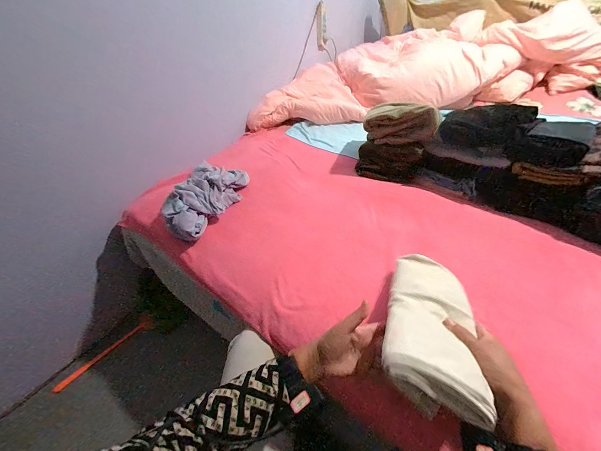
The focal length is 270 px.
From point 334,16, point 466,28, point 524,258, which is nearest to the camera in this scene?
point 524,258

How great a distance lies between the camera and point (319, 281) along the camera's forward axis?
2.075 feet

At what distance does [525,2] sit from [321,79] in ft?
3.581

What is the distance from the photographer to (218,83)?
1.374 m

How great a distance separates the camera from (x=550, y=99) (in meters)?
1.271

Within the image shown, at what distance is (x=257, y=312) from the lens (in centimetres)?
60.3

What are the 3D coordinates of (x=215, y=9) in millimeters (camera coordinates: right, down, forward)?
(-372, -947, 1167)

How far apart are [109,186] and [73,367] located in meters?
0.726

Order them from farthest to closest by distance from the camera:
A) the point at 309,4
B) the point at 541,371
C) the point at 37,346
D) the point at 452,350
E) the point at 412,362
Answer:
the point at 309,4 → the point at 37,346 → the point at 541,371 → the point at 452,350 → the point at 412,362

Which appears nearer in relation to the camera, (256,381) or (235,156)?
(256,381)

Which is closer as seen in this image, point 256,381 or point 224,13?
point 256,381

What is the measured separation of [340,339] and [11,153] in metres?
0.533

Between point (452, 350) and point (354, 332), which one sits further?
point (354, 332)

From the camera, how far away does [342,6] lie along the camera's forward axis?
168.9 cm

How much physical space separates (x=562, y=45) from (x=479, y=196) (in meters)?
1.094

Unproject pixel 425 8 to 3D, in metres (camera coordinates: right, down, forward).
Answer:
(0.739, -1.286, 1.574)

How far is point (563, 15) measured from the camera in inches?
46.41

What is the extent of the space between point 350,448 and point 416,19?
212.3 cm

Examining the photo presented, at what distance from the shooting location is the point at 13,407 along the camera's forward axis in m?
0.948

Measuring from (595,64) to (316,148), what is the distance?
128.3 centimetres

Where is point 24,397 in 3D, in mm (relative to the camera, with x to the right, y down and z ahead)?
(-994, 621, 961)

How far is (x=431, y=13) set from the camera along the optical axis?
1579 mm

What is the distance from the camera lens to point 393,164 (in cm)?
91.9
